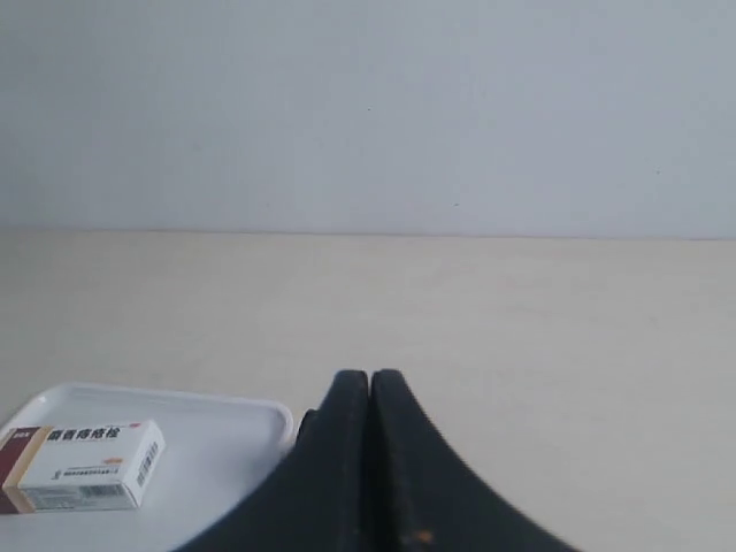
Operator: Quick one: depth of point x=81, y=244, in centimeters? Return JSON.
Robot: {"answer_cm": 78.7}
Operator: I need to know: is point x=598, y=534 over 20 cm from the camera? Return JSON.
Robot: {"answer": true}
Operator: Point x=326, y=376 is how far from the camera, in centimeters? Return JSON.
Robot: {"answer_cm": 50.7}
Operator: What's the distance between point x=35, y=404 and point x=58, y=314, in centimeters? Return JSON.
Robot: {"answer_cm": 14.8}
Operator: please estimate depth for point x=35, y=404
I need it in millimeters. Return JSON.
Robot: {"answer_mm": 527}
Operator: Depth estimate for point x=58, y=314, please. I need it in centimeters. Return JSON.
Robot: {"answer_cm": 65.0}
